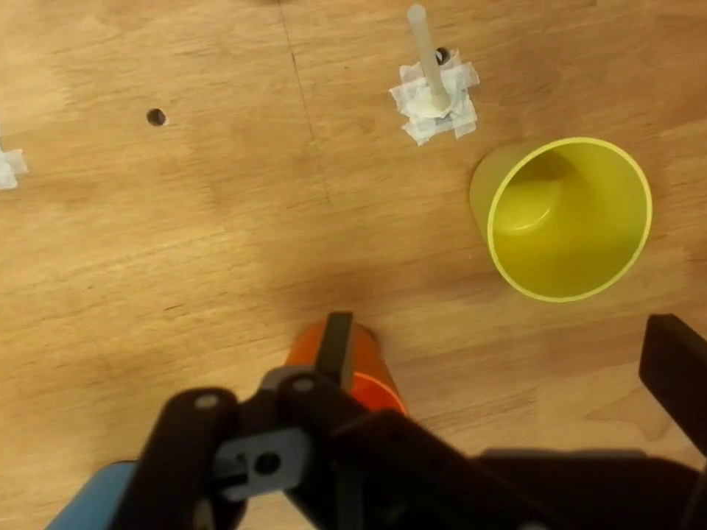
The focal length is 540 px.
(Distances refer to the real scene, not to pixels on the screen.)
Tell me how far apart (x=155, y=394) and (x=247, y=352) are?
66 millimetres

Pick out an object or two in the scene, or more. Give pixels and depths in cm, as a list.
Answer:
- orange cup (368, 360): 29.5 cm
- yellow-green cup (563, 220): 30.5 cm
- blue cup (92, 505): 32.5 cm

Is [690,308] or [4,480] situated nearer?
[690,308]

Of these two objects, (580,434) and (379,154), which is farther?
(580,434)

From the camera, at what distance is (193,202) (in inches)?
12.59

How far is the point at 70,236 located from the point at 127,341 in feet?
0.234

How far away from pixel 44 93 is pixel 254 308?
16.1 centimetres

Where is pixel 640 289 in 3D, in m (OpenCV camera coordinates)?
(0.189, 0.016, 0.343)

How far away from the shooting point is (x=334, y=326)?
146mm

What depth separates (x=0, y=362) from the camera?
349 millimetres

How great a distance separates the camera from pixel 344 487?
0.097m

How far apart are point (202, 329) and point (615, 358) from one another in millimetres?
276

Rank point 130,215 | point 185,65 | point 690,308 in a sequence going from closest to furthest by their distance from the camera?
point 185,65, point 130,215, point 690,308

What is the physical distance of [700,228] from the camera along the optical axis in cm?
33.1

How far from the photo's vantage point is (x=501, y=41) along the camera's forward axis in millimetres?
294

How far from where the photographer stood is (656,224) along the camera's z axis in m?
0.329

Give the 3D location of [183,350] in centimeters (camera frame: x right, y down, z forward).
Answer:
(-10.7, 5.4, 35.0)

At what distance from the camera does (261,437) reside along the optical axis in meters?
0.112
